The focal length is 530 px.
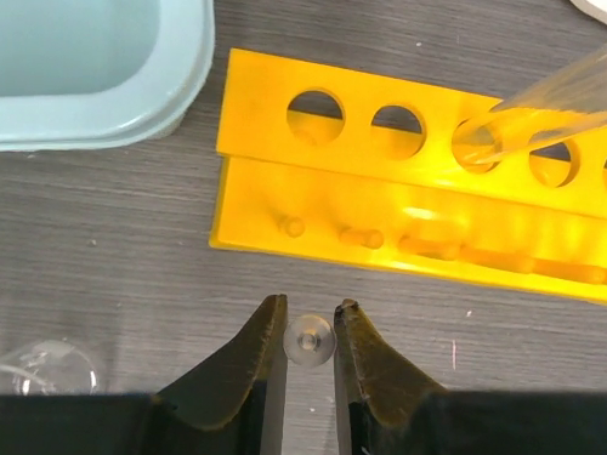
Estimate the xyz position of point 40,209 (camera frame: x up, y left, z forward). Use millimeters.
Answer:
(9, 136, 275)

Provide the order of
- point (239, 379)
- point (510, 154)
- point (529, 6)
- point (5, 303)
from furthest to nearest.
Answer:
point (529, 6) → point (5, 303) → point (510, 154) → point (239, 379)

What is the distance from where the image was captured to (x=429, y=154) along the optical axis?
200mm

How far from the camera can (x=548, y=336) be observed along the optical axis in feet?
0.977

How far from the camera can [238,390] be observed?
0.082 metres

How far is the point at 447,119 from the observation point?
200 mm

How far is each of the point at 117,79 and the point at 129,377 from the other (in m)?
0.156

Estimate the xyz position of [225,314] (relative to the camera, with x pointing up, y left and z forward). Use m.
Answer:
(-0.047, 0.042, 0.283)

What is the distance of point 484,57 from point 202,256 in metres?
0.192

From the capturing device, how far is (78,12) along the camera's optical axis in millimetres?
273

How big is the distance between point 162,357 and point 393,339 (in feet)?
0.416

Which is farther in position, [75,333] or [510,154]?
[75,333]

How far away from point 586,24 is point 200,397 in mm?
317

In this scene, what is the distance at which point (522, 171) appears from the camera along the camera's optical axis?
20.2cm

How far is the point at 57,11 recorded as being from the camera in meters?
0.273

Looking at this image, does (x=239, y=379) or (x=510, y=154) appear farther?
(x=510, y=154)

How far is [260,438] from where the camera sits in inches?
2.99

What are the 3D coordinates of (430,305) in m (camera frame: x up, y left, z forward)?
(-0.044, -0.071, 0.292)

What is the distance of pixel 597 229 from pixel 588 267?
7.4cm

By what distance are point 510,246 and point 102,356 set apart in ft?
0.739

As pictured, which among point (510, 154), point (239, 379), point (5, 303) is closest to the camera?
point (239, 379)

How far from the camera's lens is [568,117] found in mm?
131
